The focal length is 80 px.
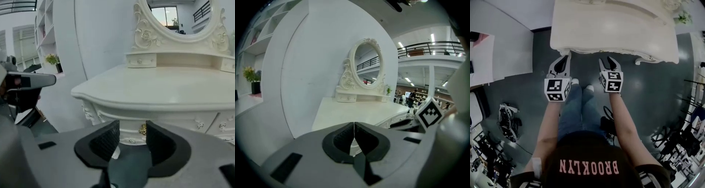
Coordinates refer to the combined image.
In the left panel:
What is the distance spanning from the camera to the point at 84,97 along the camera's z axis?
24.5cm

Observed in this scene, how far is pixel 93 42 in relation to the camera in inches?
24.84

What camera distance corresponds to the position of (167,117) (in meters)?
0.147

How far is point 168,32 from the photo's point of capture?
29.0 cm

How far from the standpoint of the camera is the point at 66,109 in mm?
759

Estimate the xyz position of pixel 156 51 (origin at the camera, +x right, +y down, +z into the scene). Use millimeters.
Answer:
(187, -207, 307)

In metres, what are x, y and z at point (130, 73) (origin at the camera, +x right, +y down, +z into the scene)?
(0.062, -0.097, 0.343)

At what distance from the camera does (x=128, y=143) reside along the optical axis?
280 mm

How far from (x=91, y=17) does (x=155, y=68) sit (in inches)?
29.90

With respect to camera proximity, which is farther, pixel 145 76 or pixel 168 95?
pixel 145 76

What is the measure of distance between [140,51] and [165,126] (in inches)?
14.92

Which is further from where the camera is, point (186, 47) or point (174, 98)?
point (186, 47)

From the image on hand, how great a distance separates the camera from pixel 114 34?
505 mm

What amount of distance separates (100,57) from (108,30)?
257mm

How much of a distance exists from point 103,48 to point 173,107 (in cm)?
70.0

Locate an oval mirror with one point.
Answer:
(175, 2)

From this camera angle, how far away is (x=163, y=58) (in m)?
0.330

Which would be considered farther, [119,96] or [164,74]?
[164,74]
